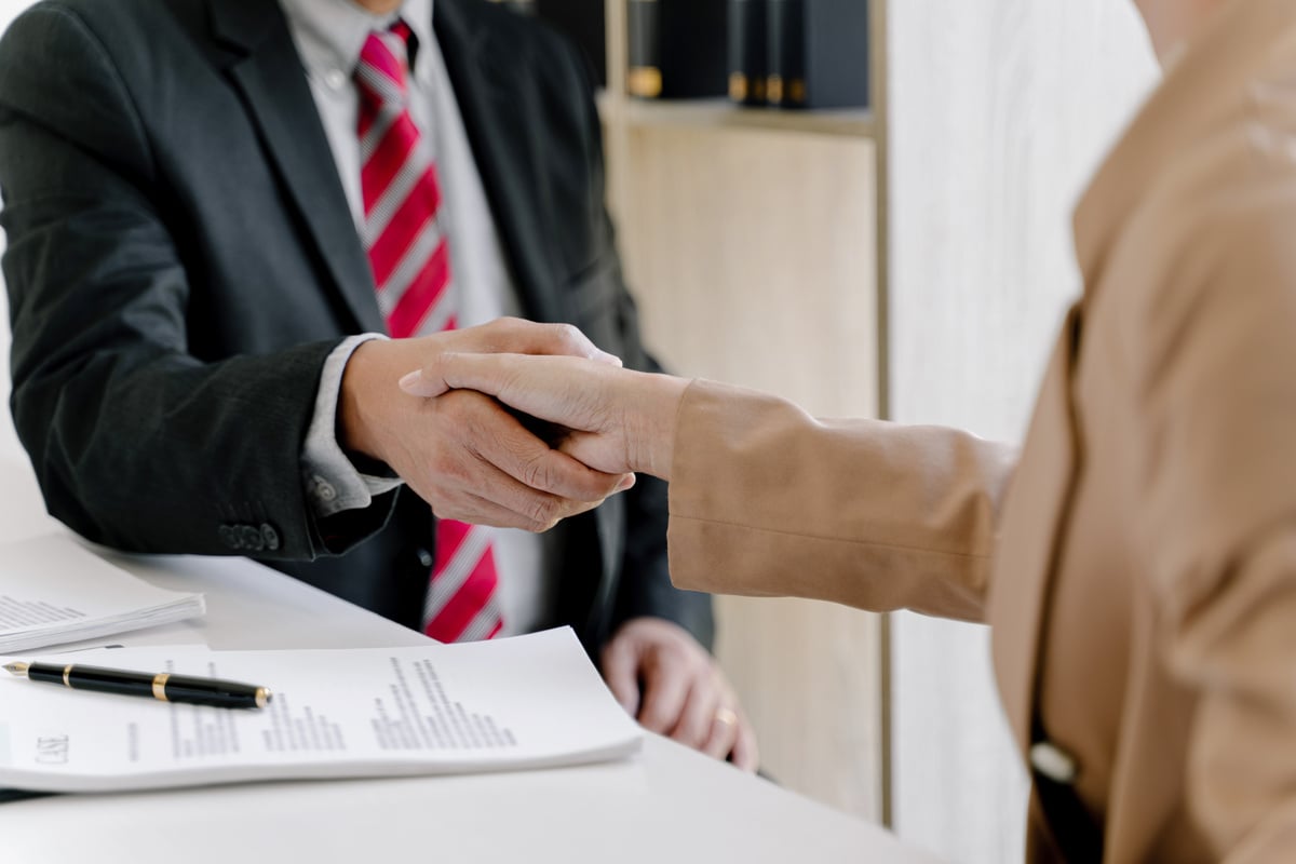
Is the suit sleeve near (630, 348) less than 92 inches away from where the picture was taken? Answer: yep
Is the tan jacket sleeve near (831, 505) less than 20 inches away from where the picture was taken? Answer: nope
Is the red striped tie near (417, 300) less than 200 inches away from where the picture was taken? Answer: yep
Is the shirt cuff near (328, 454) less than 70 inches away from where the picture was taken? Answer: yep
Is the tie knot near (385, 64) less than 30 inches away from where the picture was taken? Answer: nope
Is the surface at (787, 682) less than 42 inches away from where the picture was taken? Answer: nope
